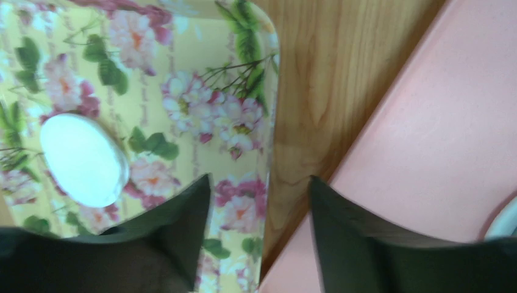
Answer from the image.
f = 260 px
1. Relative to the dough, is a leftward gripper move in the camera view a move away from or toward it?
Toward
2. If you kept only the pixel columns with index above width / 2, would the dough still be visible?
No
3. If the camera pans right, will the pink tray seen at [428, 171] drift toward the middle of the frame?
Yes
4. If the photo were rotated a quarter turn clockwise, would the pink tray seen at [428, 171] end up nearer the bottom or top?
Bottom
